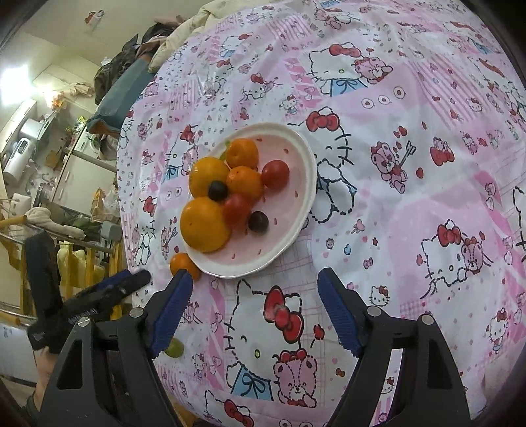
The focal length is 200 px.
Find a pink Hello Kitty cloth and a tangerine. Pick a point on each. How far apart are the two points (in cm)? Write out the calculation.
Pink Hello Kitty cloth: at (406, 100), depth ≈ 14.5 cm
Tangerine: at (205, 232), depth ≈ 21.7 cm
Difference in the image plane ≈ 26.1 cm
Depth difference = 21.7 − 14.5 = 7.2 cm
Straight-line distance = √(difference in the image plane² + depth difference²) = √(26.1² + 7.2²) = 27.1 cm
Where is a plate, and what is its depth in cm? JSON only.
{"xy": [247, 252], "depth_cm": 22.2}
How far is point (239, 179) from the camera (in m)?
0.218
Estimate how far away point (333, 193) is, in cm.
18.2
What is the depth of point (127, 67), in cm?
54.1
